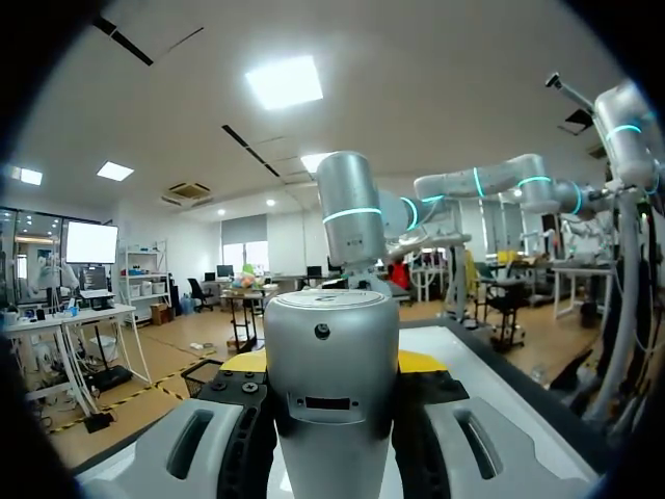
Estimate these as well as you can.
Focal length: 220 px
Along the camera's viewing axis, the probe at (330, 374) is 65 mm out.
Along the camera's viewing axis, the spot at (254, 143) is 2467 mm out.
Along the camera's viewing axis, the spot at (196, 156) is 2367 mm out.
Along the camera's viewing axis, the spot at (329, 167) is 340 mm out.
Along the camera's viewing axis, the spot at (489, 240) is 4222 mm out.
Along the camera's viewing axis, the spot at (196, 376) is 257 mm out.
